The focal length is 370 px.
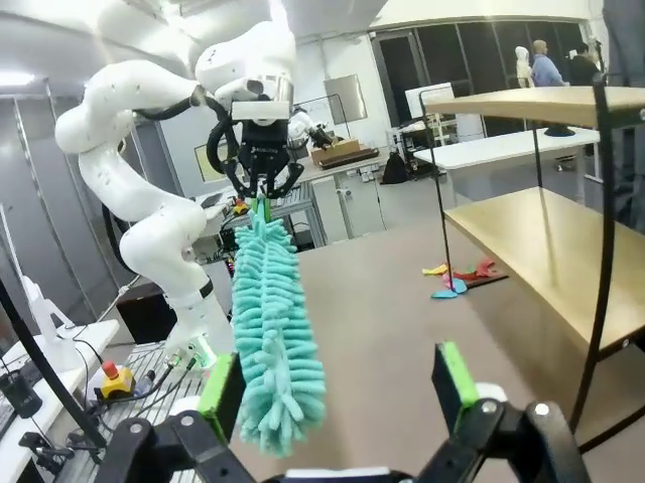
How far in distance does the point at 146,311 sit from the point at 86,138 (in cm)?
167.9

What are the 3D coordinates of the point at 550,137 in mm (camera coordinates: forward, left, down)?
(1530, -1181, -581)

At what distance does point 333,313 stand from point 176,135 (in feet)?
17.118

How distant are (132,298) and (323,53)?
5.229 meters

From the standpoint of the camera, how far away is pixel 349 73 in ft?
18.927

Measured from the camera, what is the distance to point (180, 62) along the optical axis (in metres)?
3.889

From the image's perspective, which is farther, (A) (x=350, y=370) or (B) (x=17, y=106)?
(B) (x=17, y=106)

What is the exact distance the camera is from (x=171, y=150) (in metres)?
5.197

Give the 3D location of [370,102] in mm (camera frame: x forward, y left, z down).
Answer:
(5935, -929, -2591)

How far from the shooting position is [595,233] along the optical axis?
1.134 feet

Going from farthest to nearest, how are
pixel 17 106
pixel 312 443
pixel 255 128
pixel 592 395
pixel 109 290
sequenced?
pixel 109 290 > pixel 17 106 > pixel 255 128 > pixel 312 443 > pixel 592 395

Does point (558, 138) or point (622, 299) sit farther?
point (558, 138)

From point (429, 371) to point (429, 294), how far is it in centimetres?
23.3

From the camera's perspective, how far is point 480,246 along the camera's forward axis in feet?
1.395

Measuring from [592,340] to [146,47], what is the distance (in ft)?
14.032

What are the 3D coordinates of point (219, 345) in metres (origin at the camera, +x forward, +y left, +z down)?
(0.835, 0.231, 0.222)

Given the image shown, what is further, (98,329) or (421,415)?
(98,329)

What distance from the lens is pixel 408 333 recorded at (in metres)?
0.594

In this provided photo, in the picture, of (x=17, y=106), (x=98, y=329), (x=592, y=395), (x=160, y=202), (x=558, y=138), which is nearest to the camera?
(x=592, y=395)

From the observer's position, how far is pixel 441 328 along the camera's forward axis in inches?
22.53

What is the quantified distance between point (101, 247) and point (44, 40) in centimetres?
246.7

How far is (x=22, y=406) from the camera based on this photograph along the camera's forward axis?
24.20 inches

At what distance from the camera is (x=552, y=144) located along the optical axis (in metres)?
1.387
